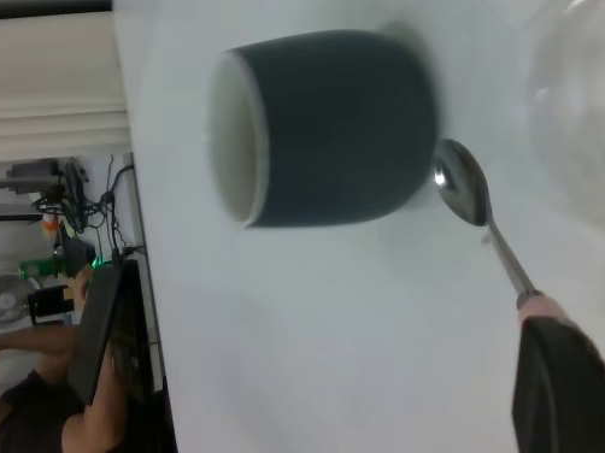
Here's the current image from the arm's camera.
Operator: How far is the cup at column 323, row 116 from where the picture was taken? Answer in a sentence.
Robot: The distance between the lens and the cup at column 323, row 116 is 30.5 cm.
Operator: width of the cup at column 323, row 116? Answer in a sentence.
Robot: From the image, the width of the cup at column 323, row 116 is estimated at 10.9 cm.
